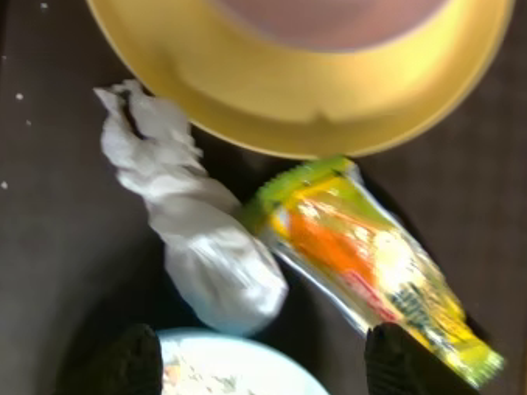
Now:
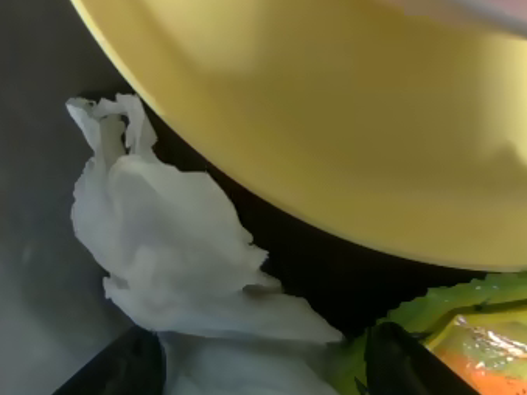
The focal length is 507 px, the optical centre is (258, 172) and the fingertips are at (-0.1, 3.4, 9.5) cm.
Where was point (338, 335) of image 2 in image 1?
[238, 201]
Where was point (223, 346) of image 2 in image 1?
[179, 192]
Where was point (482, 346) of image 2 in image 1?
[312, 209]
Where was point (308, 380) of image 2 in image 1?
[226, 217]
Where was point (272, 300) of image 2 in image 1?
[204, 177]
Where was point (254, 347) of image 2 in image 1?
[196, 197]
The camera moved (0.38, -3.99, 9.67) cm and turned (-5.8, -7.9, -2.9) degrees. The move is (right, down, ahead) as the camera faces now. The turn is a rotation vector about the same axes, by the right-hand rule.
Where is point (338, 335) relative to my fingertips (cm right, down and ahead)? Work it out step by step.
Match in image 1: (238, 201)
Lens distortion: small
With the camera's turn undone = (238, 201) rotated by (5.8, 7.9, 2.9) degrees = (308, 150)
Parallax in y = 150 - 335 = -185 px
Pixels from centre = 150 - 172 = -22 px
Depth = (focal length * move down - pixels from centre * move ahead) / parallax = (507 * (-3.99) - (-22) * 9.67) / (-185) = (-2022.93 - (-212.74)) / (-185) = -1810.19 / (-185) = 9.8 cm
Right of the camera = (x - centre x) * depth / focal length = (338 - 258) * 9.8 / 507 = 1.5 cm
Down from the camera = (y - centre y) * depth / focal length = (335 - 172) * 9.8 / 507 = 3.2 cm
From the fingertips = (right, down, depth) - fingertips = (1.5, 3.2, 9.8) - (-0.1, 3.4, 9.5) = (1.6, -0.2, 0.3) cm
Between the fingers? yes
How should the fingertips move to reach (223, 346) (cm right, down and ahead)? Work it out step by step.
Match in image 1: (179, 192)
Lens distortion: small
With the camera's turn undone = (179, 192) rotated by (5.8, 7.9, 2.9) degrees = (250, 138)
Parallax in y = 138 - 346 = -208 px
Pixels from centre = 138 - 172 = -34 px
Depth = (focal length * move down - pixels from centre * move ahead) / parallax = (507 * (-3.99) - (-34) * 9.67) / (-208) = (-2022.93 - (-328.78)) / (-208) = -1694.15 / (-208) = 8.1 cm
Right of the camera = (x - centre x) * depth / focal length = (223 - 258) * 8.1 / 507 = -0.6 cm
Down from the camera = (y - centre y) * depth / focal length = (346 - 172) * 8.1 / 507 = 2.8 cm
From the fingertips = (right, down, depth) - fingertips = (-0.6, 2.8, 8.1) - (-0.1, 3.4, 9.5) = (-0.5, -0.6, -1.4) cm
Between the fingers? maybe
